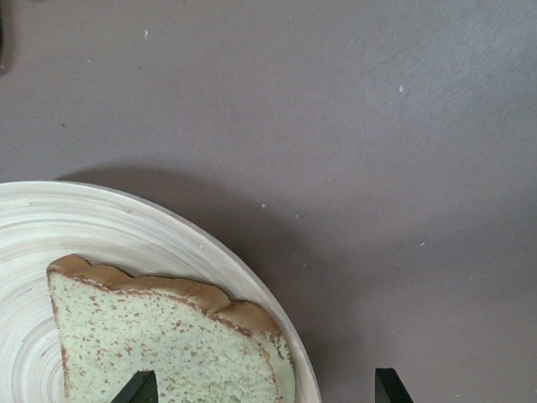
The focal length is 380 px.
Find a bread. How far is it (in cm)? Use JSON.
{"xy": [215, 351], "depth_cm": 19.1}
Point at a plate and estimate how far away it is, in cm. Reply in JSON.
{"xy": [31, 222], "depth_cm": 20.3}
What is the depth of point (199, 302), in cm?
18.7
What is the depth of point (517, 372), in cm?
22.3
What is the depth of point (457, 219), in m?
0.210
